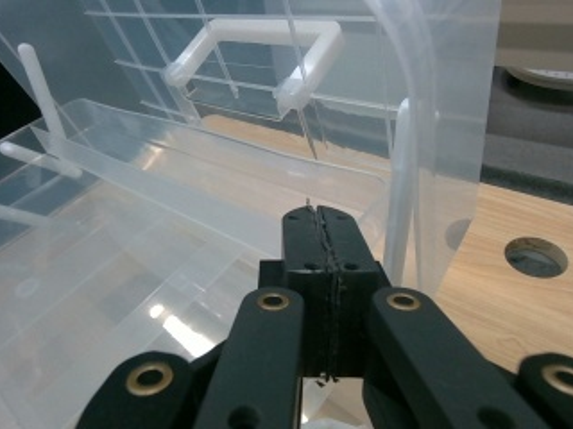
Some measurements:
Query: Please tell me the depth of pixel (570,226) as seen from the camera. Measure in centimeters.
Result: around 37.3 cm
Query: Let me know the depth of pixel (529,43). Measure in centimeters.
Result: around 115.7 cm
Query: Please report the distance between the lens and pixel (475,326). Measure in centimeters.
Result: around 31.4 cm
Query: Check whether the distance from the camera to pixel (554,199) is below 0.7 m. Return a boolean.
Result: false
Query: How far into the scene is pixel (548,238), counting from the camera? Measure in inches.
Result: around 14.4 in
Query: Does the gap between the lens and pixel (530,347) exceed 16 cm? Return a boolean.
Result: true
